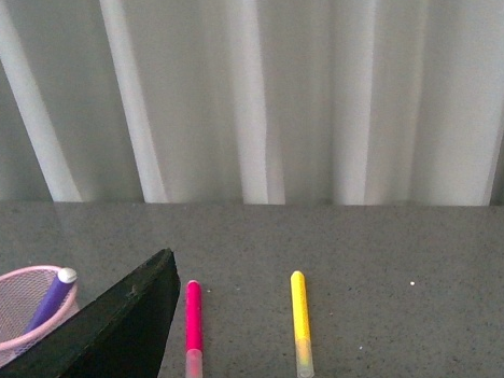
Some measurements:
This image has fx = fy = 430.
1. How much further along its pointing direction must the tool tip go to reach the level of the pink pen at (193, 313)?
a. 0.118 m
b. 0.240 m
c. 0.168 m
b. 0.240 m
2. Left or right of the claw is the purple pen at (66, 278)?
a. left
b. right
a. left
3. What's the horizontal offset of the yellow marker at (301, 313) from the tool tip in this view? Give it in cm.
2.0 cm to the left
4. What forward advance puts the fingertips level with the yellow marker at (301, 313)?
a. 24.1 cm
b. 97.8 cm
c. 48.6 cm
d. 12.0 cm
a. 24.1 cm
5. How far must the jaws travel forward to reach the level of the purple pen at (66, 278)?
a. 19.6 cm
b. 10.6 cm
a. 19.6 cm
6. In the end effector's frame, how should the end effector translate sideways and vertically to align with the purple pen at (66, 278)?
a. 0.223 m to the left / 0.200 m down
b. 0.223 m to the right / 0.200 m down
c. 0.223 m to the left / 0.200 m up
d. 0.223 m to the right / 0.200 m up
a. 0.223 m to the left / 0.200 m down
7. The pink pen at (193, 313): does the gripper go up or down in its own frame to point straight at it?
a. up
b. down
b. down
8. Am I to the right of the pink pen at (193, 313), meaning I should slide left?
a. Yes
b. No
a. Yes
